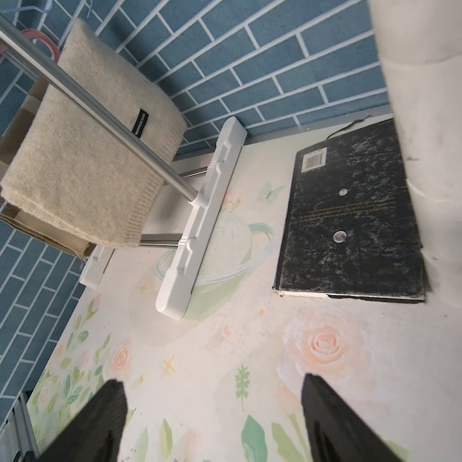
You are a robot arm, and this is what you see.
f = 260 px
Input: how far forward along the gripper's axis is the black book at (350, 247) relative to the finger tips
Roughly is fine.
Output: 0.19 m.
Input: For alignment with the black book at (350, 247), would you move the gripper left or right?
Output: Right.
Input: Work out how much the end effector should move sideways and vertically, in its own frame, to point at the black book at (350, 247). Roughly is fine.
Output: Right by 0.16 m; down by 0.05 m.
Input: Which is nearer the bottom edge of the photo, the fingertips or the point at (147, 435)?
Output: The point at (147, 435).
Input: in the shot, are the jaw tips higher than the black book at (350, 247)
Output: No.
